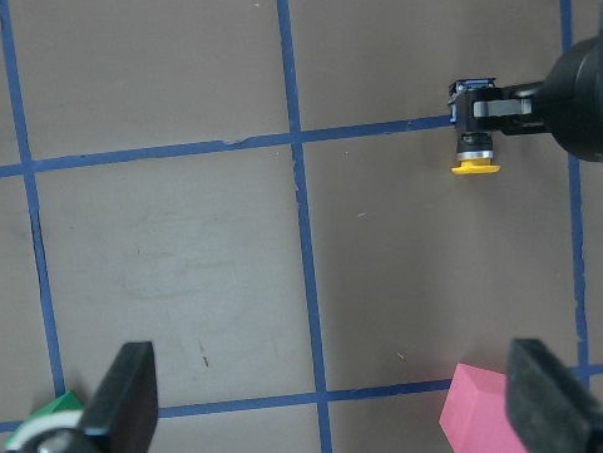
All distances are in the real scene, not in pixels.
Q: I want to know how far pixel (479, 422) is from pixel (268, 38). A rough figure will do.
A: Approx. 0.36 metres
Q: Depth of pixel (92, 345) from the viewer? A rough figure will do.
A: Approx. 0.53 metres
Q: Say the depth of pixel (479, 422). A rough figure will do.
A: Approx. 0.48 metres
